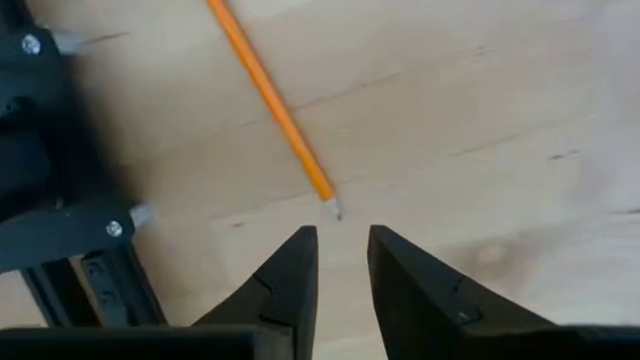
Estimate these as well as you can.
> The surface at (x=177, y=274) and the surface at (x=490, y=67): which is further from the camera?
The surface at (x=177, y=274)
> Give me the range from the camera to the surface at (x=383, y=294). In cm, please. No need to be exact. Say it as you would aloud.
Eight centimetres
> Please report the distance between the lens and the surface at (x=475, y=87). In cm, please. No need to be exact. Say it as you would aloud.
Nineteen centimetres
> What distance is the surface at (x=158, y=153) from the camera at? In cm, please. No need to be exact. Say it as you would aloud.
Twenty-three centimetres
> Now find how far the surface at (x=383, y=294) is from the surface at (x=490, y=67). In cm, please. No need to be exact. Say it as you would aloud.
Fifteen centimetres
> Find the depth of the surface at (x=452, y=238). In cm, please. No need to be exact. Say it as you would aloud.
Twenty-two centimetres
> How far away from the viewer does the surface at (x=345, y=196) sit? In cm, please. No need to be exact. Say it as you would aloud.
Twenty-two centimetres
> How far off is the surface at (x=452, y=238) from the surface at (x=158, y=153)? In cm, please. No need to be exact. Say it as you would aloud.
Seventeen centimetres
